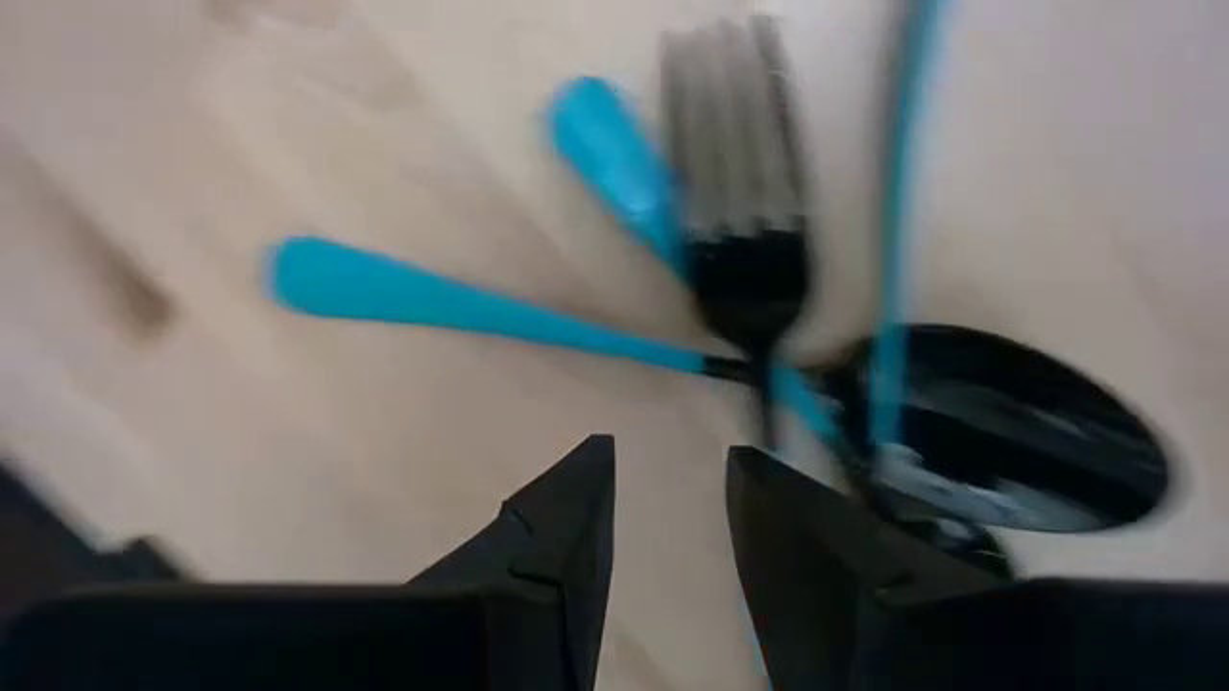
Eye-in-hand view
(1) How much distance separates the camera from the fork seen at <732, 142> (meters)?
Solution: Approximately 0.129 m.
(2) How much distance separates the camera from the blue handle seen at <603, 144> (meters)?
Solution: Approximately 0.132 m.
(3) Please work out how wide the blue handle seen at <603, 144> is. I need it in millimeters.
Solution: About 16 mm across.
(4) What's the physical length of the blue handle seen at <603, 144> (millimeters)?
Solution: I'd put the blue handle seen at <603, 144> at 46 mm.
